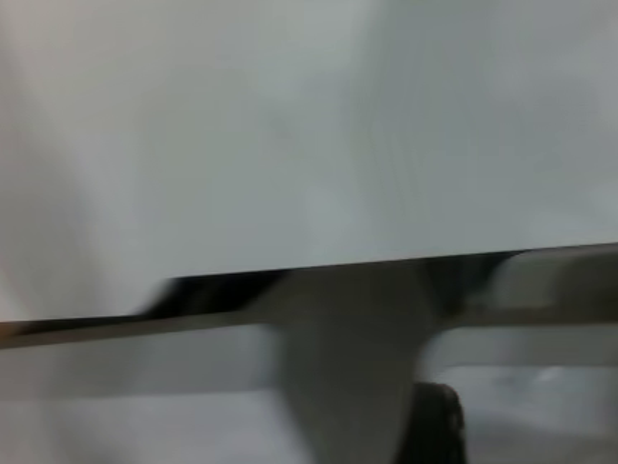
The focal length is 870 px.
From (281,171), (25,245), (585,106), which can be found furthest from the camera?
(25,245)

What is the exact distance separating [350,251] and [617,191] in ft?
0.528

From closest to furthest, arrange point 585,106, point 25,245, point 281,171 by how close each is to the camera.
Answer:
point 585,106 < point 281,171 < point 25,245

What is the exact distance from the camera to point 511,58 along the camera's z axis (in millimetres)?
394

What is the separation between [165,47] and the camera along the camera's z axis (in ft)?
1.699

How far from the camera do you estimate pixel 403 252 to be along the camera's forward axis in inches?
18.73

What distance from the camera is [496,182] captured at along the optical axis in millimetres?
424

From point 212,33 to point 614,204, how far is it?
239 millimetres

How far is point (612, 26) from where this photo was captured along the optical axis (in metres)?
0.363

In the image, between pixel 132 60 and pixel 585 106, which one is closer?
pixel 585 106

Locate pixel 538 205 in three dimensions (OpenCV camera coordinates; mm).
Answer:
(110, -13, 416)

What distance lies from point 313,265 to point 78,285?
22.9cm

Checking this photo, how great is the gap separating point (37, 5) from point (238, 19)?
170 mm

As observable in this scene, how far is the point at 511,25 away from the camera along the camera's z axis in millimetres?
389

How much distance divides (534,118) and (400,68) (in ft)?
0.237

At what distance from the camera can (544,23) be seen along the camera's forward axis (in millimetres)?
380

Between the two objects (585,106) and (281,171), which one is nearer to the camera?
(585,106)

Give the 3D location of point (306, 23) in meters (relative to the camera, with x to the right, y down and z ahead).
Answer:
(-0.001, -0.109, 0.453)

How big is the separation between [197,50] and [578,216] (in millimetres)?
236

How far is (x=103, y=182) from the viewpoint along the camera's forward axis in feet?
1.978

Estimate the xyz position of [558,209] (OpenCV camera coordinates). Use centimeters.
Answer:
(11.8, -1.1, 41.0)

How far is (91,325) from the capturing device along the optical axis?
68.7 centimetres

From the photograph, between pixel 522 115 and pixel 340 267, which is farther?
pixel 340 267
